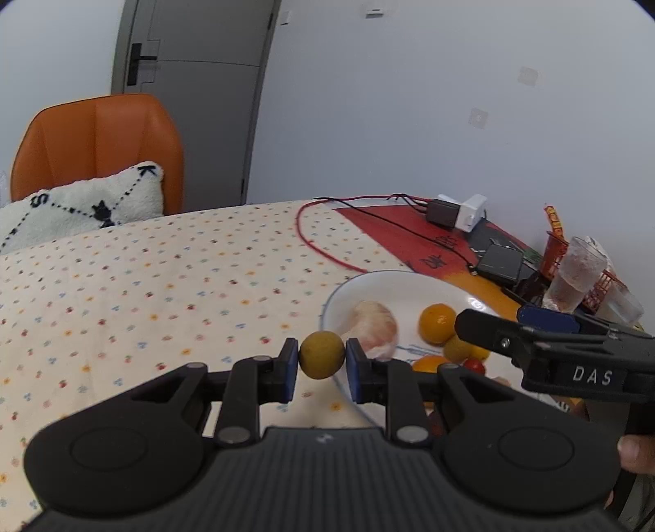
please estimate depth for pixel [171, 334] Pixel [171, 334] sits about 0.229 metres away.
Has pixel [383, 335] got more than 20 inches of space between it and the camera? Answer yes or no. No.
